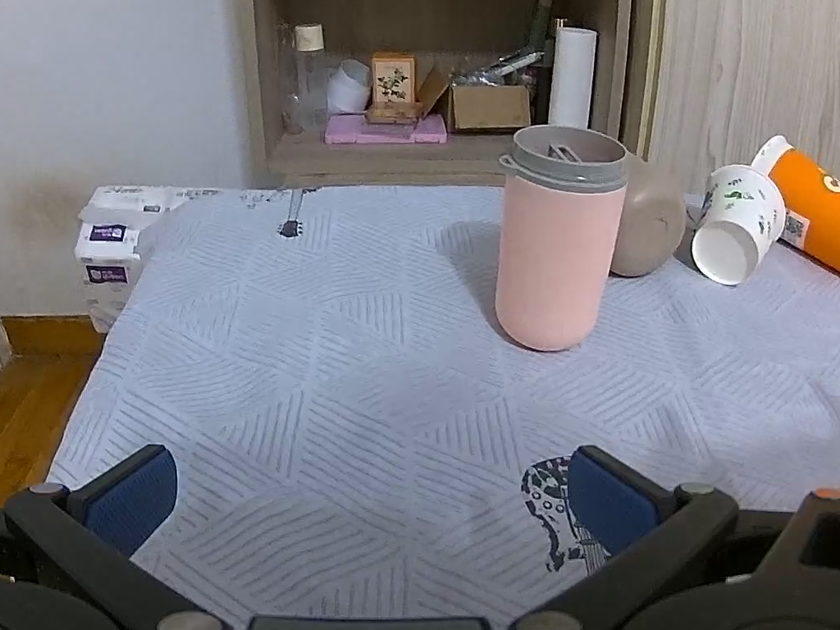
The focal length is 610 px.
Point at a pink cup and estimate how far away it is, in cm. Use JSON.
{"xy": [555, 245], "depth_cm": 28.8}
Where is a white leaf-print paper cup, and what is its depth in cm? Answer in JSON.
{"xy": [737, 225], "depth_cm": 35.8}
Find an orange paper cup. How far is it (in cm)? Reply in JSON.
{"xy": [830, 212], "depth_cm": 38.2}
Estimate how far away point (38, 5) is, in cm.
96.4
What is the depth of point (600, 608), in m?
0.062
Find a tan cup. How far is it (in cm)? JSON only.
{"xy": [650, 233], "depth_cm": 36.8}
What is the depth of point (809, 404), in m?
0.281
